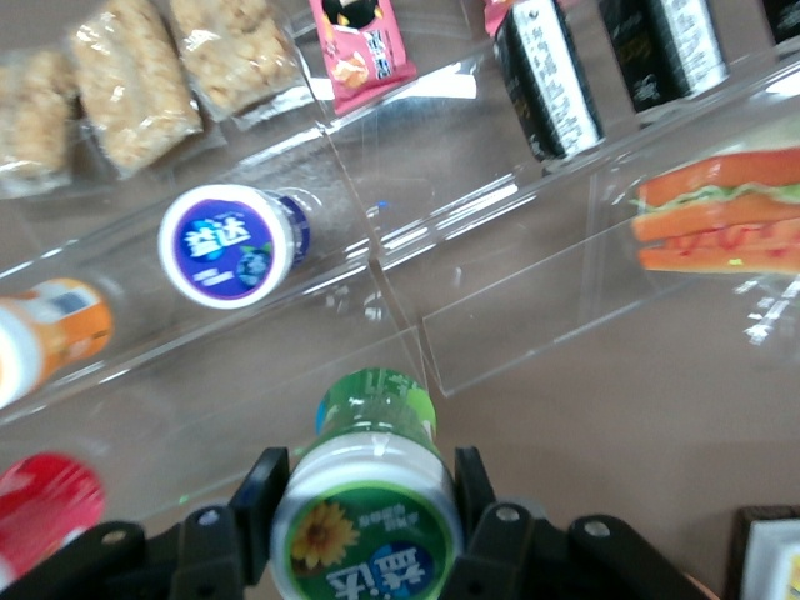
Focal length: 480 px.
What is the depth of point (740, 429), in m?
0.42
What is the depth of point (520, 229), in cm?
37.7
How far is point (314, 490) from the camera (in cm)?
12.4
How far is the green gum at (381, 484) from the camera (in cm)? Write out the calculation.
Actual size ~ 4.5 cm
Opposite edges: (288, 484), (451, 484)
Size in the image = 451 - 288 = 163 px
Depth = focal length * actual size / size in the image = 480 * 4.5 / 163 = 13.3 cm
